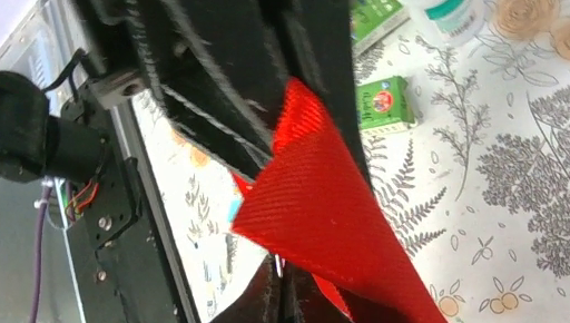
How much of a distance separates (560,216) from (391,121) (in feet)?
0.399

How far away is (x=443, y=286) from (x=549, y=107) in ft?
0.425

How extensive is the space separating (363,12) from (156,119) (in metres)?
0.244

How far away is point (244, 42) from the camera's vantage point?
11.3cm

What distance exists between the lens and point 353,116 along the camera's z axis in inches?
5.32

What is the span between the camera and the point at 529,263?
0.283 metres

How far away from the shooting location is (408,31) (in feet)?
1.202

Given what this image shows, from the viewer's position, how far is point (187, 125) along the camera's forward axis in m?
0.163

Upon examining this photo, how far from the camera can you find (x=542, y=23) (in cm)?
31.5

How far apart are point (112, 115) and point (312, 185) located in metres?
0.474

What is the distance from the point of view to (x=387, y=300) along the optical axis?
0.118m

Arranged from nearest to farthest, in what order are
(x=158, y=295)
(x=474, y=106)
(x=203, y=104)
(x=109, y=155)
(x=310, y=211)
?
(x=310, y=211)
(x=203, y=104)
(x=474, y=106)
(x=158, y=295)
(x=109, y=155)

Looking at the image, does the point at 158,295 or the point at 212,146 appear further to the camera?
the point at 158,295

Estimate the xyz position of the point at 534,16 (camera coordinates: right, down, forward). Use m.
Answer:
(0.162, -0.093, 0.318)

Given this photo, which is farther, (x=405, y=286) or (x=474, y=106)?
(x=474, y=106)

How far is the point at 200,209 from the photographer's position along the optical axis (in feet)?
1.438

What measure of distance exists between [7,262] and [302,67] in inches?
24.04

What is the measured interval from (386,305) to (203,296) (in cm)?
32.0

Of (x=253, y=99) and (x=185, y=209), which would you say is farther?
(x=185, y=209)

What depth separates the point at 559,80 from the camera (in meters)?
0.300

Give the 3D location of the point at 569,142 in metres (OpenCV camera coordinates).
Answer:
(0.170, -0.011, 0.288)

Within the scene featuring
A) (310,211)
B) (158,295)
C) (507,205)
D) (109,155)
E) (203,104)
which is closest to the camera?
(310,211)

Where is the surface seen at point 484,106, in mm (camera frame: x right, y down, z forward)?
(132, -36, 321)
